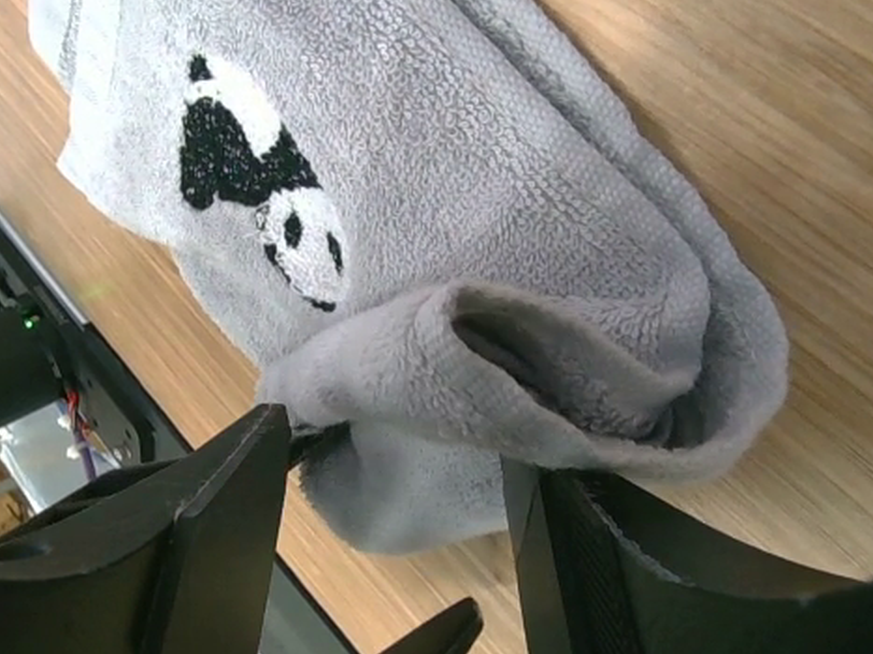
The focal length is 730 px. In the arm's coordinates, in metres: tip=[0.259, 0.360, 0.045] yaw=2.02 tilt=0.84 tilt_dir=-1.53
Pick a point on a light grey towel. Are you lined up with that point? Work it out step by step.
Light grey towel: at (601, 320)
Spot straight below the gripper: (496, 352)
Error right in the image ~ 0.035 m
Error up in the image ~ 0.033 m
Image right, in the arm's axes = (cos(yaw), sin(yaw)) = (cos(2.02), sin(2.02)) = (-0.434, 0.901)
Image up, in the arm's axes = (-sin(yaw), cos(yaw)) = (-0.901, -0.434)
Move = error right * image right + error up * image up = 0.035 * (-0.434, 0.901) + 0.033 * (-0.901, -0.434) = (-0.045, 0.017) m
Goal = tip + move = (0.259, 0.360) + (-0.045, 0.017) = (0.214, 0.377) m
Distance to move = sqrt((-0.045)**2 + 0.017**2) = 0.048 m
Lined up (within 0.02 m)? 0.048 >= 0.02, so no
